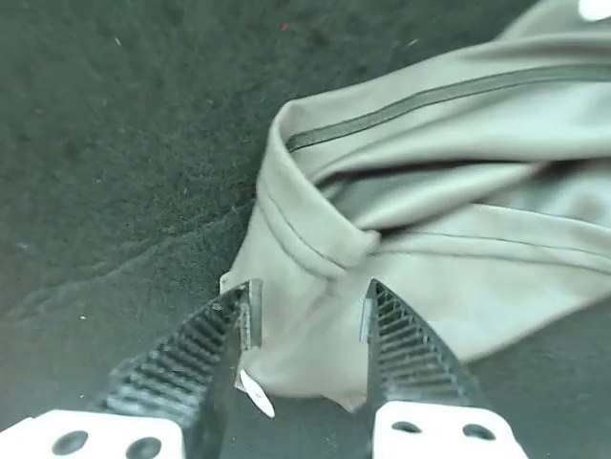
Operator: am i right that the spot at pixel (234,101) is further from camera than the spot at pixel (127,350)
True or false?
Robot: False
